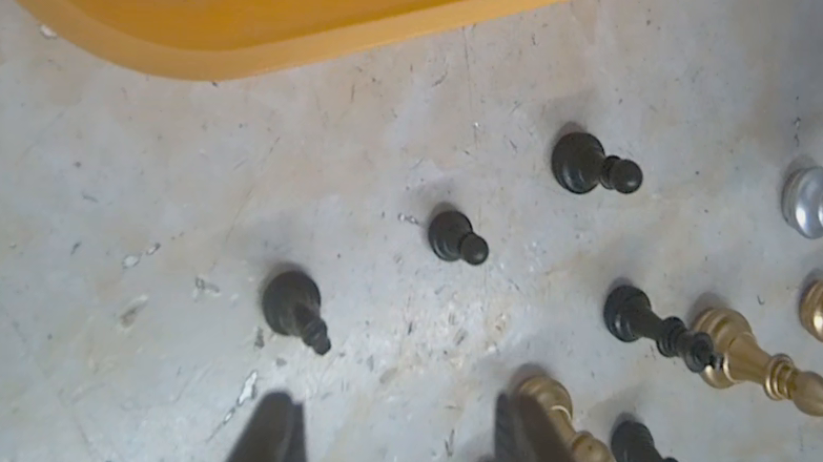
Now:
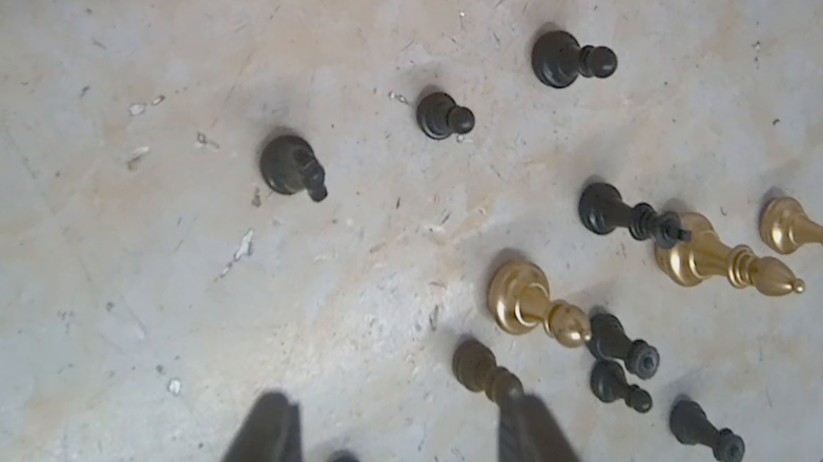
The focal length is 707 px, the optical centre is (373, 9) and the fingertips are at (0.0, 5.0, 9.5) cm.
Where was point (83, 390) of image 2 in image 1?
out of view
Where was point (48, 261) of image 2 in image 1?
[43, 426]
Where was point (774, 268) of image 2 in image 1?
[813, 386]
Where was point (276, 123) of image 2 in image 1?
[279, 259]
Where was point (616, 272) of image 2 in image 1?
[644, 375]
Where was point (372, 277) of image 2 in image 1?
[383, 407]
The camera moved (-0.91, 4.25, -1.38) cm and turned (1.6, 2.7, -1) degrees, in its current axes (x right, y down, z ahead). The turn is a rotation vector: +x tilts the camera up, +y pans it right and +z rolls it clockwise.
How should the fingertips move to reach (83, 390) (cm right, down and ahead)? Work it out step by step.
Match in image 1: out of view, so can't triangulate
Estimated depth ≈ 19.9 cm
Right of the camera ≈ -8.2 cm
Down from the camera ≈ 10.0 cm
From the fingertips = (right, down, depth) − fingertips = (-8.2, 10.0, 19.9) − (0.0, 5.0, 9.5) = (-8.2, 5.0, 10.4) cm
Between the fingers? no
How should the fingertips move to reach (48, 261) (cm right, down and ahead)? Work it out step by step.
Match in image 1: (43, 426)
Lens distortion: small
Corrected for the turn = (43, 426) rotated by (-1.6, -2.7, 1) degrees = (-13, 457)
Disparity in y = 457 − 261 = 196 px
Pixels from centre = 457 − 9 = 448 px
Depth = (focal length × move down − pixels from centre × move ahead) / disparity = (707 × 4.25 − 448 × (-1.38)) / 196 = (3004.75 − (-618.24)) / 196 = 3622.99 / 196 = 18.5 cm
Right of the camera ≈ -8.5 cm
Down from the camera ≈ 6.2 cm
From the fingertips = (right, down, depth) − fingertips = (-8.5, 6.2, 18.5) − (0.0, 5.0, 9.5) = (-8.5, 1.2, 9.0) cm
Between the fingers? no
